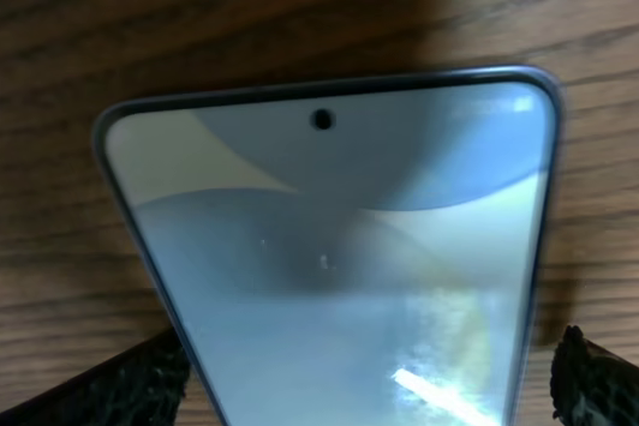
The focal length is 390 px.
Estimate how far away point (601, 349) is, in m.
0.083
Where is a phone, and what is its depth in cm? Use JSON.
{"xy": [333, 199], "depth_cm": 7.1}
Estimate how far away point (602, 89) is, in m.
0.070
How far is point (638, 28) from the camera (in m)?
0.066
